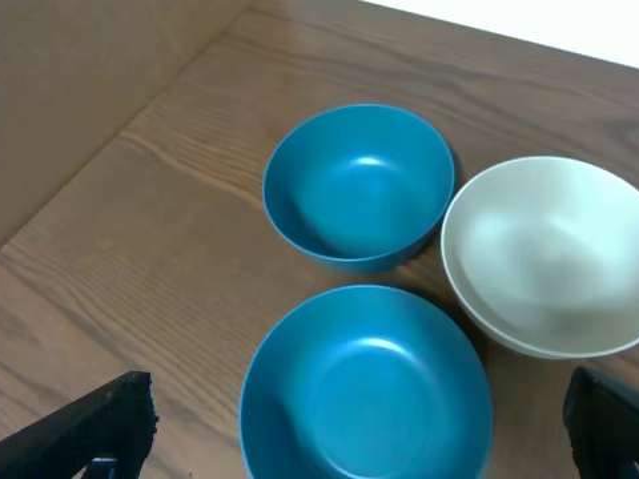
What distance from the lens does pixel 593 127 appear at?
1.417 feet

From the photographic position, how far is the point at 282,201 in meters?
0.417

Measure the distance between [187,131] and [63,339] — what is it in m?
0.267

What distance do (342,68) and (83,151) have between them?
32.9 cm

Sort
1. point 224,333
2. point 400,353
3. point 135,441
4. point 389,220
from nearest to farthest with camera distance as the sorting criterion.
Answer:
point 135,441 < point 400,353 < point 224,333 < point 389,220

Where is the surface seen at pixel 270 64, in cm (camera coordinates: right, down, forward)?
(-6.3, -23.0, 57.3)

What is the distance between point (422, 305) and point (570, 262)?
0.517 ft

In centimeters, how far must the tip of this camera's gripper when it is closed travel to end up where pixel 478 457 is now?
21.5

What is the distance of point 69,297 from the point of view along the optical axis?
0.448 meters

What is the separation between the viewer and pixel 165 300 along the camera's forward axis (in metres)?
0.425

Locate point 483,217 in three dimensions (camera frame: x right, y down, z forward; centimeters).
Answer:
(14.8, -2.0, 37.8)

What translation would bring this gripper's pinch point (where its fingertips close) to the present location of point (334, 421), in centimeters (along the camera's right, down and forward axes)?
(0.6, 10.8, 24.1)

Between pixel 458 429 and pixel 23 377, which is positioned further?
pixel 23 377

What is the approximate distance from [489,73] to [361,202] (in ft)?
0.752

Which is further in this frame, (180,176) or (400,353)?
(180,176)

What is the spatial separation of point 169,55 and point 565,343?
563 millimetres

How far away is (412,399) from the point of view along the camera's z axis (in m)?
0.332

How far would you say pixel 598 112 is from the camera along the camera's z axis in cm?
43.9

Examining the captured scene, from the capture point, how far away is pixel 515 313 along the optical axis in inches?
13.96

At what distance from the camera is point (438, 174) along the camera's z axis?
395mm

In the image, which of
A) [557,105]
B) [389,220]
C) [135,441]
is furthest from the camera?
[557,105]

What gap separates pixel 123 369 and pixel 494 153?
1.361 feet

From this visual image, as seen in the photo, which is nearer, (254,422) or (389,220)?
(254,422)

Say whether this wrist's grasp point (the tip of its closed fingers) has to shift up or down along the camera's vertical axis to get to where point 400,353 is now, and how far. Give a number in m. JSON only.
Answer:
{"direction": "down", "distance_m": 0.059}

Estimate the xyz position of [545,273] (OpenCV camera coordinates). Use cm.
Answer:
(19.9, 3.0, 36.6)

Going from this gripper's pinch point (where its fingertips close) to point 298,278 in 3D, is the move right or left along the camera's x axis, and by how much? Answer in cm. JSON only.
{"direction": "left", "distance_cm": 2.5}

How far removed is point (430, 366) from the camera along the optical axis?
0.331m
